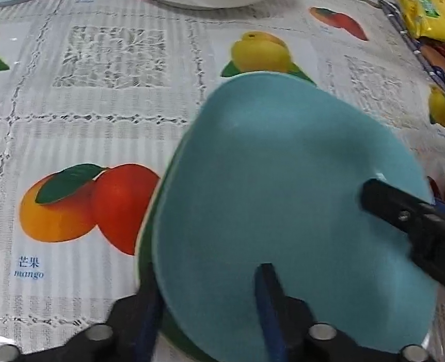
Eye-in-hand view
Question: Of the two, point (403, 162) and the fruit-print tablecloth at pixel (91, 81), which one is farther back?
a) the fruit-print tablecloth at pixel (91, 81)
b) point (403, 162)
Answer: a)

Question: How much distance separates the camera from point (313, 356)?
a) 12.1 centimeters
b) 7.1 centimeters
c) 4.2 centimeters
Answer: b)

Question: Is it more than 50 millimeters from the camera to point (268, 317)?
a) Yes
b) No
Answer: a)

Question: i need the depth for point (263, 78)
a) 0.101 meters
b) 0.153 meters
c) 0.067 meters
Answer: b)

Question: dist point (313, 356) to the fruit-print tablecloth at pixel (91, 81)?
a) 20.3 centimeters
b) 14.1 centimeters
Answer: a)

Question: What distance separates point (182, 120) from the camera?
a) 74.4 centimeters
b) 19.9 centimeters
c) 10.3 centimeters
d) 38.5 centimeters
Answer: b)

